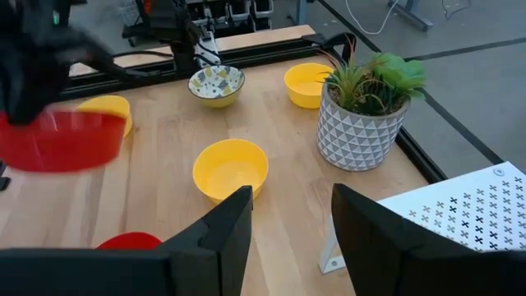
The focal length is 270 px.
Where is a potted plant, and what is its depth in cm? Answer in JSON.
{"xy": [370, 90], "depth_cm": 36.4}
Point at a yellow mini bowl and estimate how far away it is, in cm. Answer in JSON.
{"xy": [216, 82], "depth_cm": 59.9}
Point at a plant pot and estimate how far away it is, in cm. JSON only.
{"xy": [355, 138], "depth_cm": 39.6}
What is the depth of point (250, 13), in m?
2.136
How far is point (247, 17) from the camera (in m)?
2.161
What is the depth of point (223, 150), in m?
0.457
